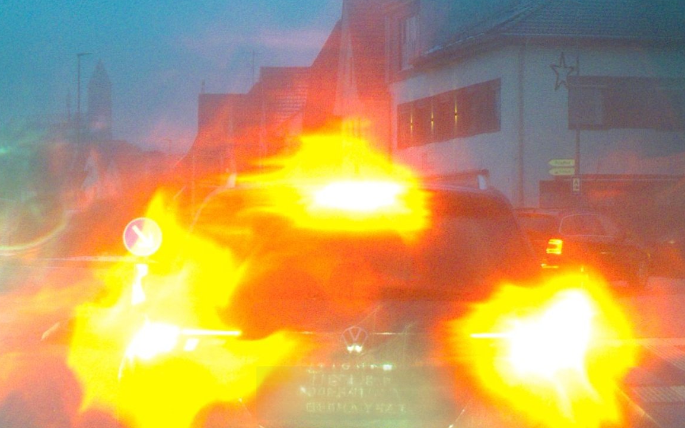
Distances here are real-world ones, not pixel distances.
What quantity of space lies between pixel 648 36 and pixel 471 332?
2377 inches

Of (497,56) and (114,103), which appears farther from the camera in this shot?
(497,56)

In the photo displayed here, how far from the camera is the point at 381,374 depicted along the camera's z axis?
712 cm

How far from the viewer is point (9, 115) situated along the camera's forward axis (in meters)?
22.2

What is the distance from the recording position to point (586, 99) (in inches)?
2607

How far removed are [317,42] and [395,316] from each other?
3.24ft

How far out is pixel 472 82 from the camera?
2798 inches

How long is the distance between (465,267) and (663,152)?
60.5 metres

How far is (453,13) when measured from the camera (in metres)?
75.3

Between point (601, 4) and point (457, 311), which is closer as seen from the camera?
point (457, 311)

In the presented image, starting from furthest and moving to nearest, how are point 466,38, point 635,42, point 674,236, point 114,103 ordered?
point 466,38 > point 635,42 > point 674,236 > point 114,103

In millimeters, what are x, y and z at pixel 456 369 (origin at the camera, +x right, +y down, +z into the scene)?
(396, 535, 7071)

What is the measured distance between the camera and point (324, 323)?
23.4ft

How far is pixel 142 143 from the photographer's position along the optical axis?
22.3 m

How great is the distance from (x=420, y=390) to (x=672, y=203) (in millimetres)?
60662

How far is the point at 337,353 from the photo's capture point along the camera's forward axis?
7.10 m

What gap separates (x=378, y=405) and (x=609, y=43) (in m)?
60.1

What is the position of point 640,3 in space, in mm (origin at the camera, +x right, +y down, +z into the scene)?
(9987, -7003, 68465)

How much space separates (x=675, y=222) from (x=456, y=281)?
180 feet

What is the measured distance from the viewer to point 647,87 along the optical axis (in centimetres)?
6671

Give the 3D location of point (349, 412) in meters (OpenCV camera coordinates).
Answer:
(0.03, 0.69, 7.06)

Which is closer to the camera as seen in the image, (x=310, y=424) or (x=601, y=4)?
(x=310, y=424)

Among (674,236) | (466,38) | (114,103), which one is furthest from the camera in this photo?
(466,38)
